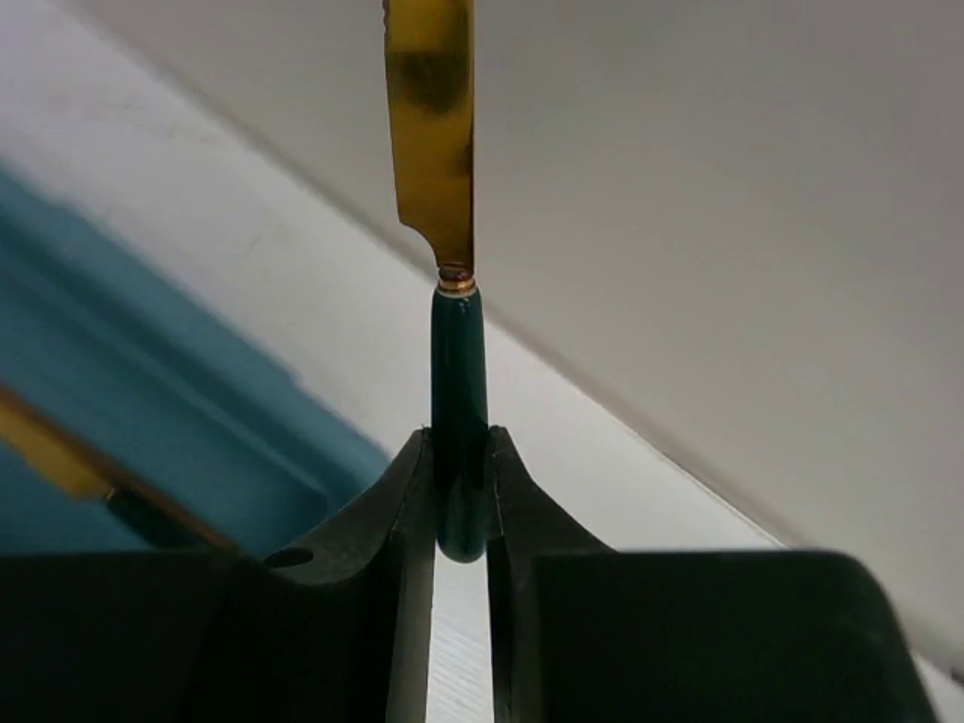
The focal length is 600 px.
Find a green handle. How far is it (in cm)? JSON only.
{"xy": [460, 410], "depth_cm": 13.0}
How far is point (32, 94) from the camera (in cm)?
38.6
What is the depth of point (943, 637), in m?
0.574
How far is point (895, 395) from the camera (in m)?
0.359
